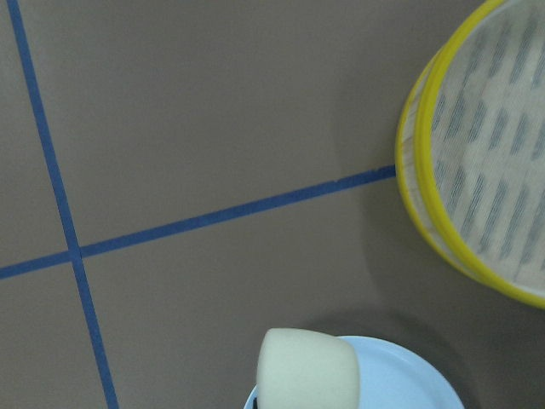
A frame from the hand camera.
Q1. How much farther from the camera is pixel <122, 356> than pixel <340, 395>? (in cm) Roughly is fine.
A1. about 20 cm

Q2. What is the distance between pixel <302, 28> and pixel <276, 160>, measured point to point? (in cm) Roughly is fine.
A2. about 11 cm

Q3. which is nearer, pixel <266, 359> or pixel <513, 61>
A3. pixel <266, 359>

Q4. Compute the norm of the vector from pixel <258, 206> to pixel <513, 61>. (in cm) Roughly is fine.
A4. about 22 cm

